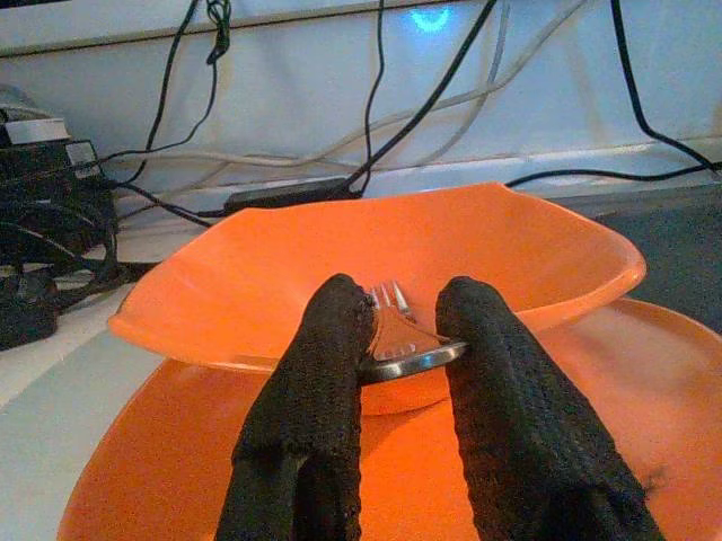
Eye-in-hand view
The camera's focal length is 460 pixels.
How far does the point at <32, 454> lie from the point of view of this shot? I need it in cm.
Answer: roughly 19.7 centimeters
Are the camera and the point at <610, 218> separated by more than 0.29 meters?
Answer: yes
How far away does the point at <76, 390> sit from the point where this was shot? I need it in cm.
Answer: roughly 24.2 centimeters
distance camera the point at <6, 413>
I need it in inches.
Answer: roughly 9.0 inches
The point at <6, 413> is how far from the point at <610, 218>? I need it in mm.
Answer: roughly 466 millimeters
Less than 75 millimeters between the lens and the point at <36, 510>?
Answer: no
